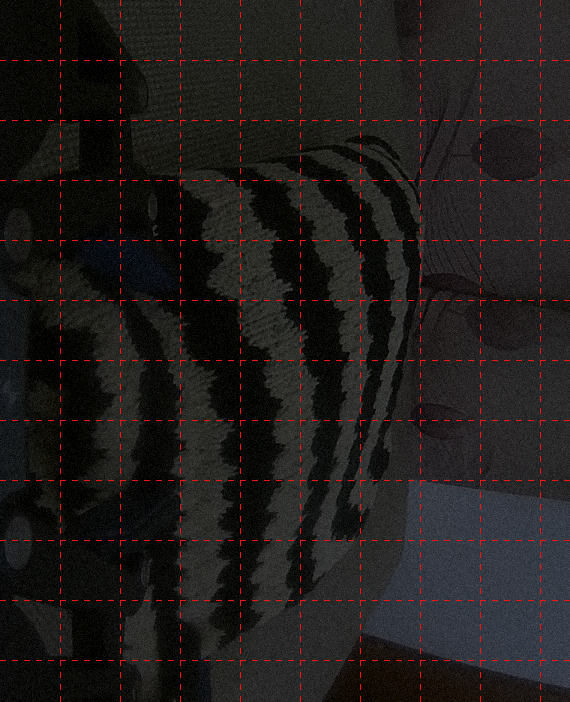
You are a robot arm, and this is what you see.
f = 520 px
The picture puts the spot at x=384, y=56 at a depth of 383 mm.
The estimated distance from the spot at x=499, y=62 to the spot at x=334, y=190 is 312 mm.
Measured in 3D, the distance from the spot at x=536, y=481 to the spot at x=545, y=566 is 156 mm.
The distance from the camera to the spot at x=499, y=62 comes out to 381 mm.
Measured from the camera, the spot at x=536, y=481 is 539 mm away.
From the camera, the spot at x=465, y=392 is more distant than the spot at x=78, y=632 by 447 mm.
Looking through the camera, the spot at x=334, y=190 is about 198 mm away.
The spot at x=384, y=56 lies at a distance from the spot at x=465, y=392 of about 340 mm.
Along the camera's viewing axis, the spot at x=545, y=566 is 594 mm out.
